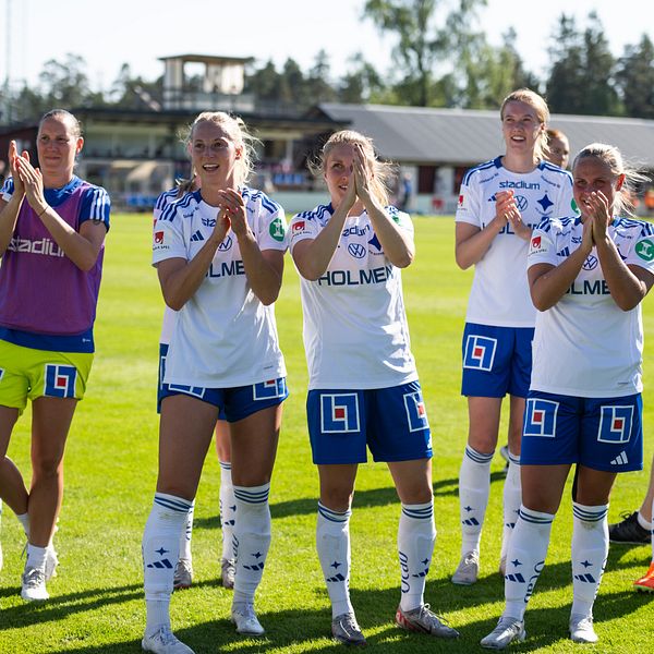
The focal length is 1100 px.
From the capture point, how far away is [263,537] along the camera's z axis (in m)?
4.99

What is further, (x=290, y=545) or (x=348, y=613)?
(x=290, y=545)

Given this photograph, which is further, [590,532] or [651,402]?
[651,402]

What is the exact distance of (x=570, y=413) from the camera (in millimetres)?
4715

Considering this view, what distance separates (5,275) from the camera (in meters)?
5.37

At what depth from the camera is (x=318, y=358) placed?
16.0ft

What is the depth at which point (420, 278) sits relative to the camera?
22.1 metres

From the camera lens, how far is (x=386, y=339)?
4.85 metres

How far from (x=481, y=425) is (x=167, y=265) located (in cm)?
204

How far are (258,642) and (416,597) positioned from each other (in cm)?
74

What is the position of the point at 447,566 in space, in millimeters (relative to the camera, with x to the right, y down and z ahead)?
(654, 1298, 5977)

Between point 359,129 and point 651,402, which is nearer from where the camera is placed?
point 651,402

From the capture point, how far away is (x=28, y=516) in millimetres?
5543

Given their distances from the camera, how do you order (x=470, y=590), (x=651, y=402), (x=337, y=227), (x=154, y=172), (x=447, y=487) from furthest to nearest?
(x=154, y=172), (x=651, y=402), (x=447, y=487), (x=470, y=590), (x=337, y=227)

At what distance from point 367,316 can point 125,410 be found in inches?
217

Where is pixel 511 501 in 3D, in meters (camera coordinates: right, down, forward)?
(0.98, 0.93, 5.85)

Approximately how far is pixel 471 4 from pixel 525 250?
6937 cm

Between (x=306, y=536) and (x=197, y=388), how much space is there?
6.76 feet

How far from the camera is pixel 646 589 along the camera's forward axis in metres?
5.55

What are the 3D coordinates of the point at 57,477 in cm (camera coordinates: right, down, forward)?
(-134, 75, 545)

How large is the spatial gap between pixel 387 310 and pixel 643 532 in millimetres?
2535

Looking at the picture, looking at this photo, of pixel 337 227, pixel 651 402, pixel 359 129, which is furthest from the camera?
pixel 359 129

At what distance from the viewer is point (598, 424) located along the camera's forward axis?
471cm
